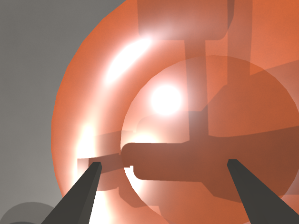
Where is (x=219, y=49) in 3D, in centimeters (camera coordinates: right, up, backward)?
(5.3, 4.7, -12.7)

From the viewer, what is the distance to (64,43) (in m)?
0.139

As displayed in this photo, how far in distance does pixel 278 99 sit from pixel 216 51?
0.201 ft

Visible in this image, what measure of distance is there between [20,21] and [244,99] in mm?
194

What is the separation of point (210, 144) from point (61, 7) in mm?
165

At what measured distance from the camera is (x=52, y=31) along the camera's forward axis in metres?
0.139

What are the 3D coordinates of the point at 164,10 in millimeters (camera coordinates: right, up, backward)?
(10, 73, -120)

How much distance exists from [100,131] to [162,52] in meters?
0.080

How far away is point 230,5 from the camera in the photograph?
117mm

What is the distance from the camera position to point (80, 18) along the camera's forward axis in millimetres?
136

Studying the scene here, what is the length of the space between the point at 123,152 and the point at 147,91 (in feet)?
0.185

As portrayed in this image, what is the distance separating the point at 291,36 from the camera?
0.388ft

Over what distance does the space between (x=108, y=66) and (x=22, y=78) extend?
79mm

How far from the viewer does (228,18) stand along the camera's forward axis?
0.392 feet

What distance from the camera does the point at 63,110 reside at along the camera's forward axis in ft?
0.433

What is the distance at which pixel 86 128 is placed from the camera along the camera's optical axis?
0.443 ft

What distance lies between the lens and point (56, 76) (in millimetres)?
143

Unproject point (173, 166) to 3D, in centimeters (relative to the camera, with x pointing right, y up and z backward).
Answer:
(2.0, -4.6, -14.2)
